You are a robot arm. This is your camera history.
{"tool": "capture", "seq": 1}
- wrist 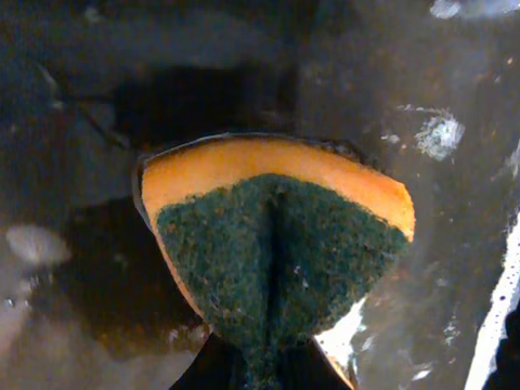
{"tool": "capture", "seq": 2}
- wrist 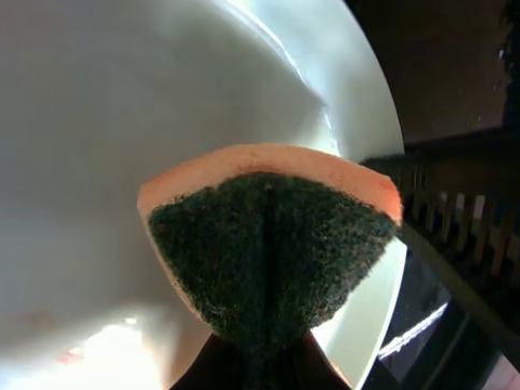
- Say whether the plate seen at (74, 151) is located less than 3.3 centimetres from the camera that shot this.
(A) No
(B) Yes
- A
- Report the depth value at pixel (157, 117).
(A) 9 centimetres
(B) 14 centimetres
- A
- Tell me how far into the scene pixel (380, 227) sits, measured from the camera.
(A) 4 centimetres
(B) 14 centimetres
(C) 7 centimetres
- C
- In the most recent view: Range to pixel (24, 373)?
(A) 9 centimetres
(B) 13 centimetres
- A
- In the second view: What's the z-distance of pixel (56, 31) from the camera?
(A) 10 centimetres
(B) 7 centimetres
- B
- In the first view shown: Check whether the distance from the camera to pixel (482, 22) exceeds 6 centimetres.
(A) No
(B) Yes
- B
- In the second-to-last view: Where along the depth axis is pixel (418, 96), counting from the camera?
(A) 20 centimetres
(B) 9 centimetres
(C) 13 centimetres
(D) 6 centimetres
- B
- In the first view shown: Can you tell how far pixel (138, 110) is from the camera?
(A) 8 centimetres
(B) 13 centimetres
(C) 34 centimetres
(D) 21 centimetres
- A
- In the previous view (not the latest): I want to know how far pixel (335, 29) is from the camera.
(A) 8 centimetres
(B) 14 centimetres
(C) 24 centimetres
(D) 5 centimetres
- A
